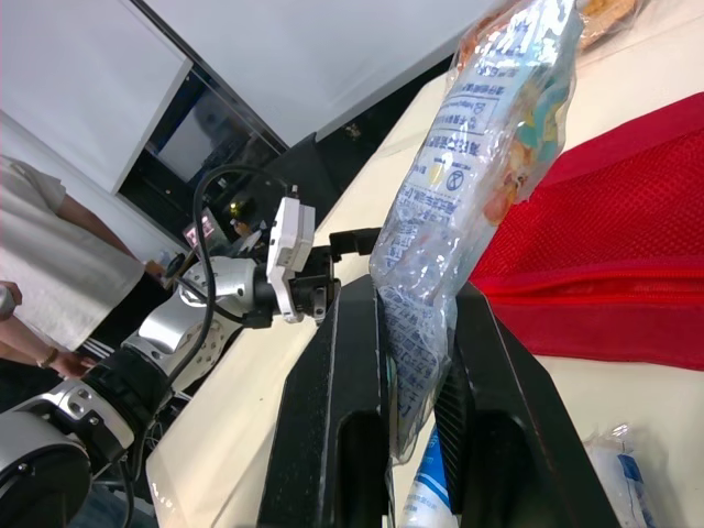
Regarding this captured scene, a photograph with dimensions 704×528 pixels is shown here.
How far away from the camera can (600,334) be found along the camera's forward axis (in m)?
0.216

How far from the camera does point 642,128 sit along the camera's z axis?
0.291 m

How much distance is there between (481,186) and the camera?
0.220 ft

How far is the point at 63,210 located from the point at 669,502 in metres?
1.423

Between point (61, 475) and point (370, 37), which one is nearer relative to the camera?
point (61, 475)

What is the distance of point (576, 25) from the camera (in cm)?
6.9

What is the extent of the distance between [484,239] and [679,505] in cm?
15.7

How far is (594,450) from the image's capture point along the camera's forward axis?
180 mm

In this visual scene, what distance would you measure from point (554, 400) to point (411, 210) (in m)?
0.037

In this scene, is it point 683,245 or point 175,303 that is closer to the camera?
point 683,245

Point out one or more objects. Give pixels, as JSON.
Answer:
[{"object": "person", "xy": [33, 276]}, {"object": "clear plastic packet", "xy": [484, 144]}]

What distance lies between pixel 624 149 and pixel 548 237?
8.2cm

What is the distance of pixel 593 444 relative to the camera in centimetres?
18.5

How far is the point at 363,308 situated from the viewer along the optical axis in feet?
0.230

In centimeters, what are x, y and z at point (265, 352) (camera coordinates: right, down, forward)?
(-11.0, 10.7, 52.1)

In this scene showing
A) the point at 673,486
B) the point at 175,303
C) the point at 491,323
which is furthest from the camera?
the point at 175,303

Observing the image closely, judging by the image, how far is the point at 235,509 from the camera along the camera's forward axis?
0.345m

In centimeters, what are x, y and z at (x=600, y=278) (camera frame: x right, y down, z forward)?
(13.4, 0.8, 23.4)
